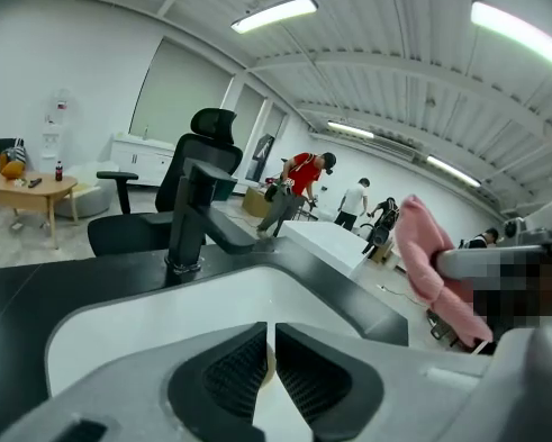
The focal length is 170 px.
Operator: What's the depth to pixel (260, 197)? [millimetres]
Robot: 3120
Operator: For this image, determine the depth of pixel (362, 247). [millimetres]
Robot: 1854
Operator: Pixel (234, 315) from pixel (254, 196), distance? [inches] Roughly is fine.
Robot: 118
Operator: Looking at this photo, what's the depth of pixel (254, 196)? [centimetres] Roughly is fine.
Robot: 320
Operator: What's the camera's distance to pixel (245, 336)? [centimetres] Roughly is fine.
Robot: 8
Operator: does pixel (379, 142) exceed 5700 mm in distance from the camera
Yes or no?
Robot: No
